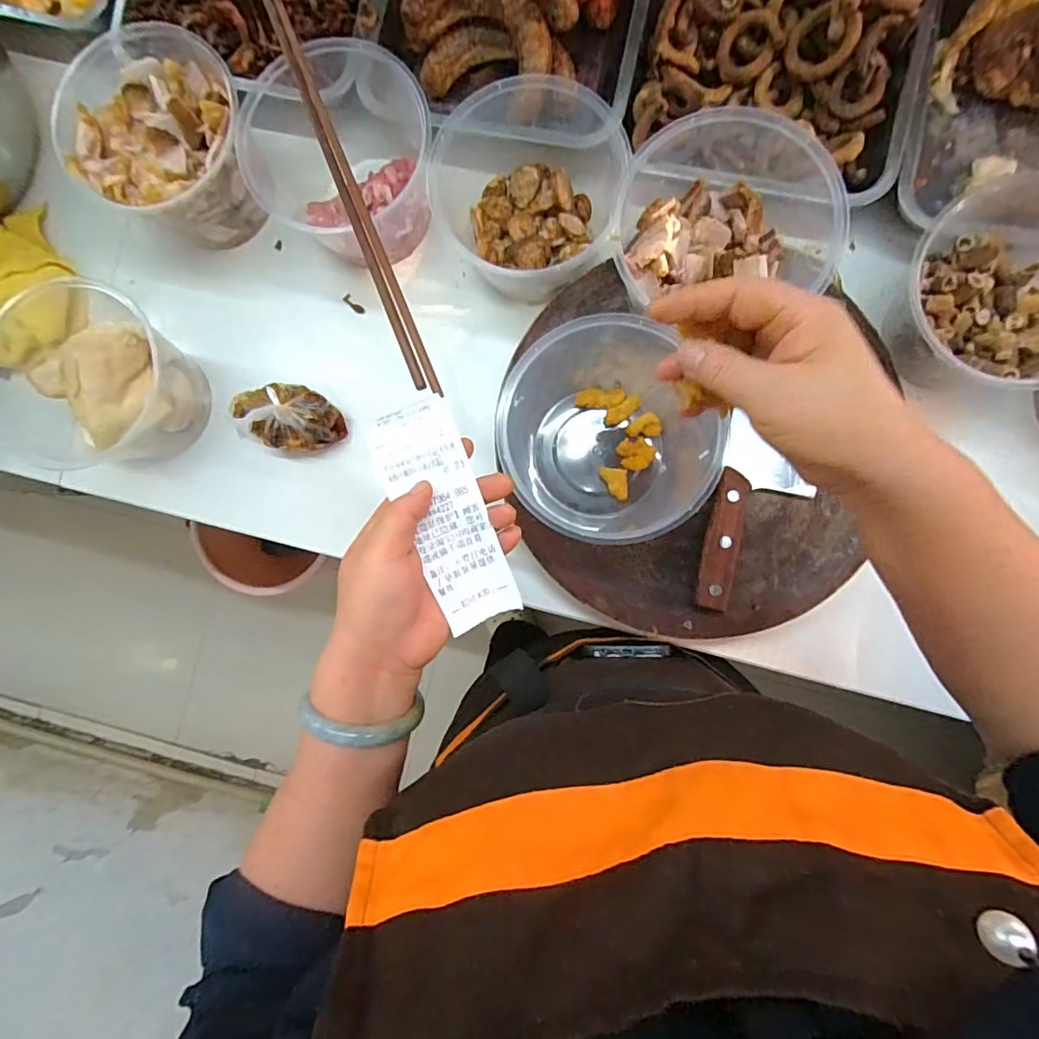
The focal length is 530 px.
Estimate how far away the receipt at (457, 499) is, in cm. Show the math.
Endpoints: (400, 409), (486, 620)
Real size ≈ 14.8 cm
Size in pixels = √((486 - 400)² + (620 - 409)²) = 228 px
Distance from the camera = focal length × real size / size in pixels = 530 × 14.8 / 228 = 34.4 cm
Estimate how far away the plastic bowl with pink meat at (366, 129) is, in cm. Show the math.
Endpoints: (355, 39), (355, 264)
Real size ≈ 22.2 cm
Size in pixels = 264 - 39 = 225 px
Distance from the camera = focal length × real size / size in pixels = 530 × 22.2 / 225 = 52.3 cm
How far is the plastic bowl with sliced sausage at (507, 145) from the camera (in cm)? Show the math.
Endpoints: (528, 74), (528, 304)
Real size ≈ 21.5 cm
Size in pixels = 304 - 74 = 230 px
Distance from the camera = focal length × real size / size in pixels = 530 × 21.5 / 230 = 49.5 cm
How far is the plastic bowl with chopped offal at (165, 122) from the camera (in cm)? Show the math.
Endpoints: (178, 25), (179, 239)
Real size ≈ 20.5 cm
Size in pixels = √((179 - 178)² + (239 - 25)²) = 214 px
Distance from the camera = focal length × real size / size in pixels = 530 × 20.5 / 214 = 50.8 cm
